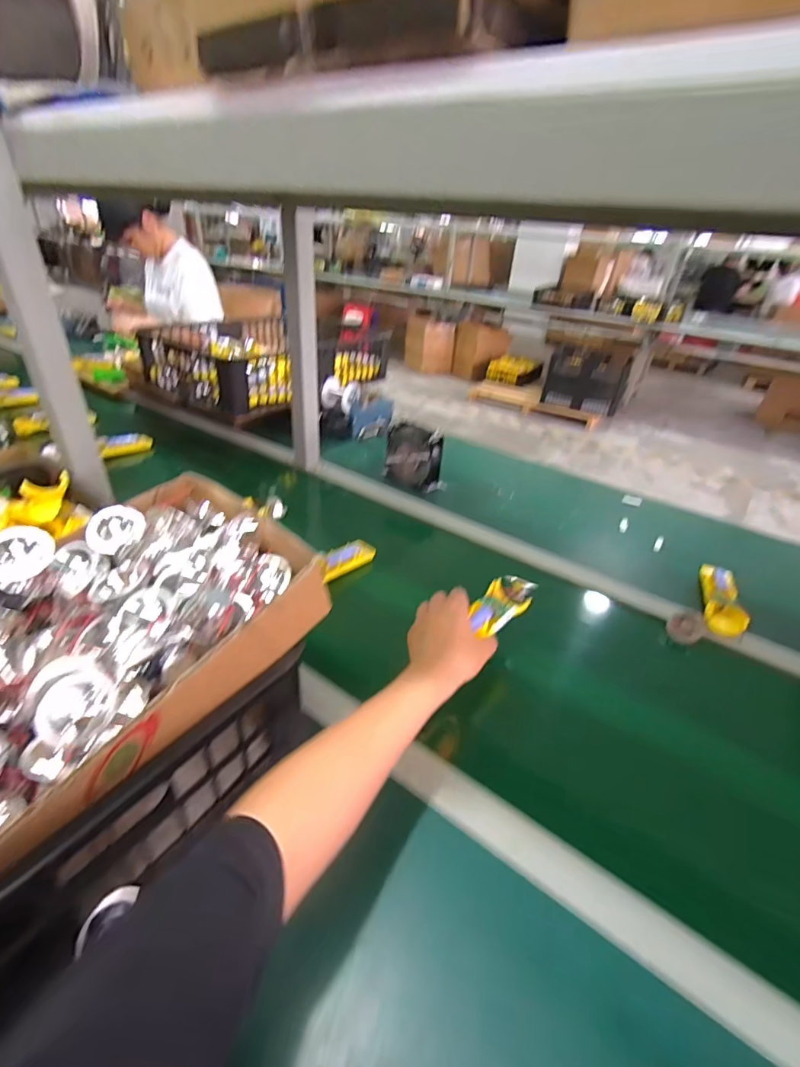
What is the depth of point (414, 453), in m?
1.002
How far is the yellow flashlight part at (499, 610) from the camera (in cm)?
60.0
